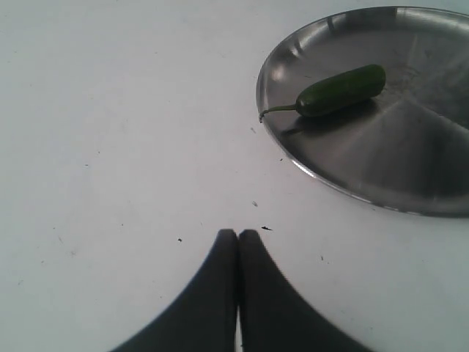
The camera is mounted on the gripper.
Query: For 'the gripper does not have the short green vegetable near (344, 89) on its ___ side' to be inaccurate in the camera view, which word goes in the blank, right or left?
Result: Right
Query: Which way, right or left, should a helper shove the short green vegetable near (344, 89), as seen by the camera, so the gap between it and the gripper shrinks?
Result: Left
